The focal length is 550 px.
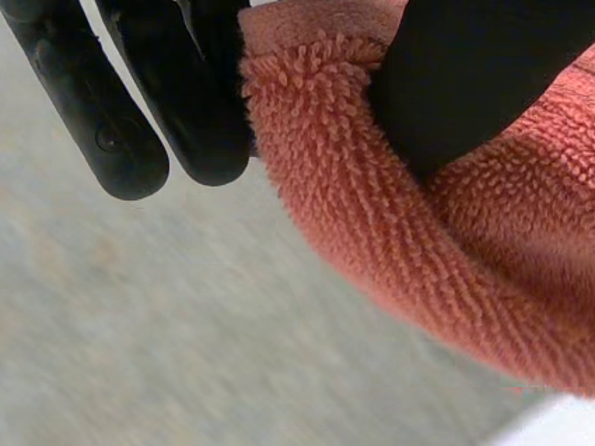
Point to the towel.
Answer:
(557, 254)

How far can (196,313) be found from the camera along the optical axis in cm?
61.4

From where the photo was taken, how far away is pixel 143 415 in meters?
0.597

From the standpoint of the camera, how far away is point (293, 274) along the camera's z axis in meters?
0.634

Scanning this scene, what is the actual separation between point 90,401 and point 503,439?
45.8cm

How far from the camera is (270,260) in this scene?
63.2 centimetres

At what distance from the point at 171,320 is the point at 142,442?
0.131m

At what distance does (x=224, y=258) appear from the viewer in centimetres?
62.4

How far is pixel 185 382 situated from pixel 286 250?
0.182m

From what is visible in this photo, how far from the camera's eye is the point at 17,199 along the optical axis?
596 millimetres

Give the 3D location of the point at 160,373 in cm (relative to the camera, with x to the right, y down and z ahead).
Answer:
(-15.0, 16.4, 60.3)

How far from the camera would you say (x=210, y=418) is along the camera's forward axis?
607 millimetres

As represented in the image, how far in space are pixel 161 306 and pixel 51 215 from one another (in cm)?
15.9

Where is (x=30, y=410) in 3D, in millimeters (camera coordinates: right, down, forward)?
(-283, 198, 580)

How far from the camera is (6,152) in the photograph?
59.8cm
